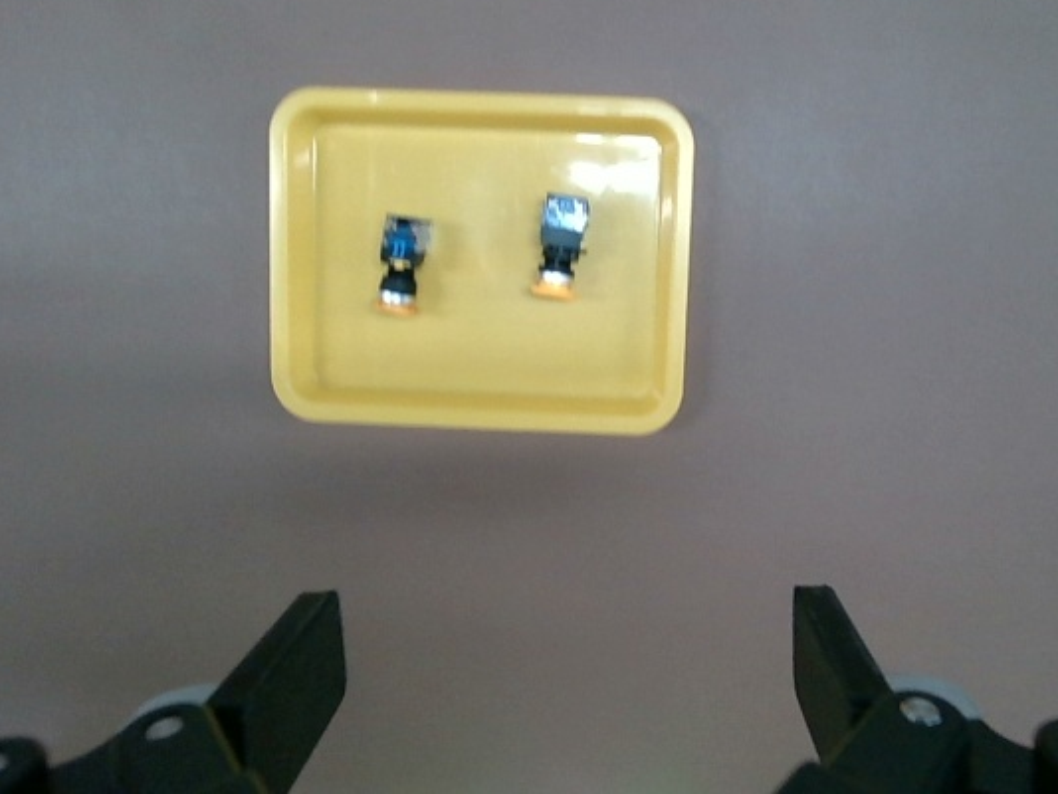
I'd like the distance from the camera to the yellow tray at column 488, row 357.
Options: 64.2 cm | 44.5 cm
64.2 cm

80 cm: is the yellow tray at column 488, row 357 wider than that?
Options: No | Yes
No

